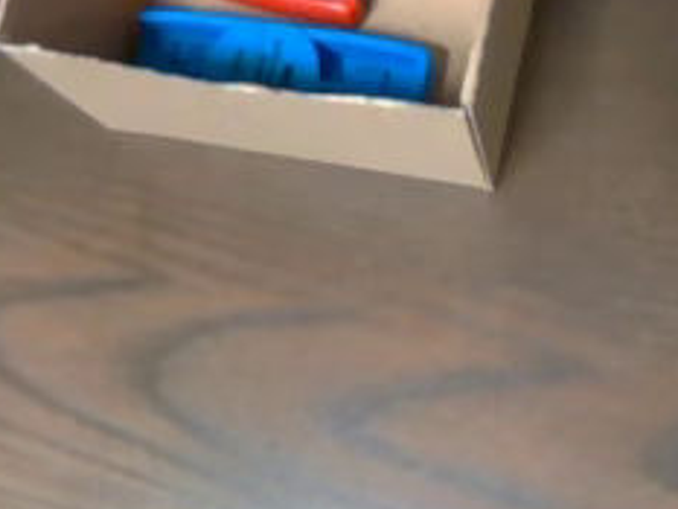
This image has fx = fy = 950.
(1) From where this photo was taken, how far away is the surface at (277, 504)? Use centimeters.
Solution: About 41.1 cm.
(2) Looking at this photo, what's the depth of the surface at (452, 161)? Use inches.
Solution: About 15.3 in.
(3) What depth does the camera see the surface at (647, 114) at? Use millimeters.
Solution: About 412 mm.
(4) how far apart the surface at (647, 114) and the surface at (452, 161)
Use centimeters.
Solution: About 9.5 cm.
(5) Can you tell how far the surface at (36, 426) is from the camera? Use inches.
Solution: About 17.6 in.
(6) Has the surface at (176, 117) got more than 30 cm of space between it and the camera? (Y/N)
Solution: Y.
